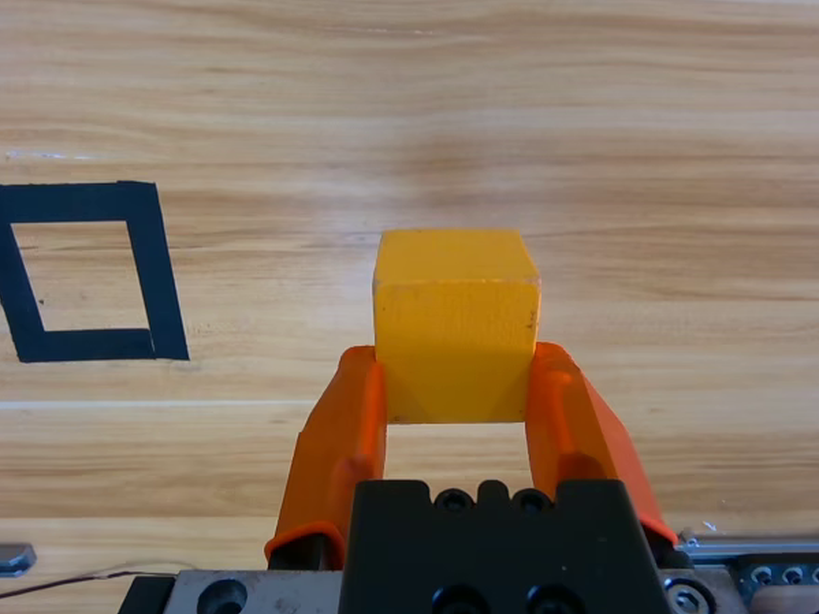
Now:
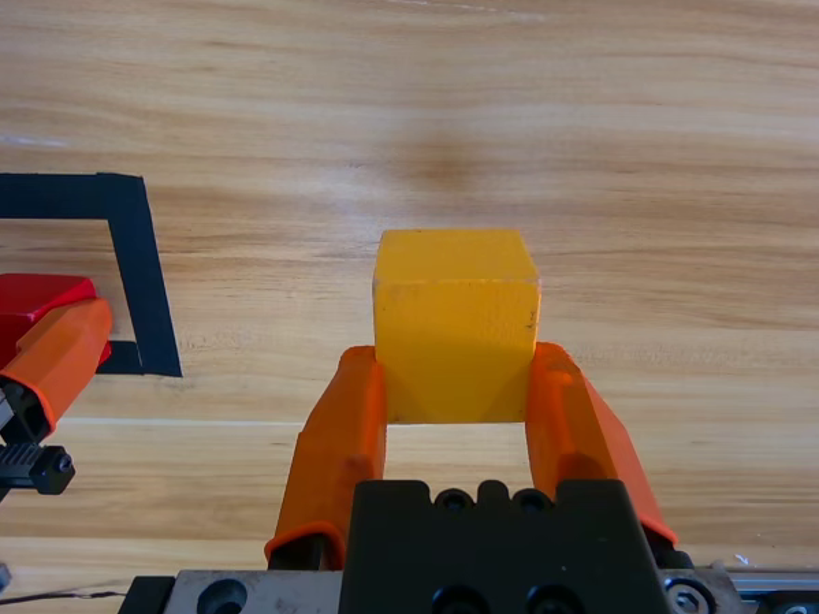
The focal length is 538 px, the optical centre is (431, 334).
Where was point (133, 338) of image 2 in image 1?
[147, 325]
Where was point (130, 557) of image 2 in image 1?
[145, 535]
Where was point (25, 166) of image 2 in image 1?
[58, 177]
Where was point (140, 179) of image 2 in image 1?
[153, 185]
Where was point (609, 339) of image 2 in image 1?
[565, 315]
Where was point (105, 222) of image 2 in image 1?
[124, 223]
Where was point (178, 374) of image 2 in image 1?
[186, 357]
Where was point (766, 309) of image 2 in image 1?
[703, 283]
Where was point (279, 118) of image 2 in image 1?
[269, 129]
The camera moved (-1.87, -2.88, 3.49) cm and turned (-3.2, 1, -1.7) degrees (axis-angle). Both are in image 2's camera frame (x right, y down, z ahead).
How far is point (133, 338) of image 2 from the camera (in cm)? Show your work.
Match in image 1: (147, 325)
Lens distortion: small
With the camera's turn undone = (147, 325) rotated by (3.2, -1, 1.7) degrees = (135, 286)
Parallax in y = 286 − 338 = -52 px
Pixels from centre = 286 − 334 = -48 px
Depth = (focal length × move down − pixels from centre × move ahead) ÷ parallax = (538 × (-2.88) − (-48) × 3.49) ÷ (-52) = (-1549.44 − (-167.52)) ÷ (-52) = -1381.92 ÷ (-52) = 26.6 cm
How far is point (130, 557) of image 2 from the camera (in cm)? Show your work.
Match in image 1: (145, 535)
Lens distortion: small
With the camera's turn undone = (145, 535) rotated by (3.2, -1, 1.7) degrees = (133, 495)
Parallax in y = 495 − 557 = -62 px
Pixels from centre = 495 − 334 = 161 px
Depth = (focal length × move down − pixels from centre × move ahead) ÷ parallax = (538 × (-2.88) − 161 × 3.49) ÷ (-62) = (-1549.44 − 561.89) ÷ (-62) = -2111.33 ÷ (-62) = 34.1 cm
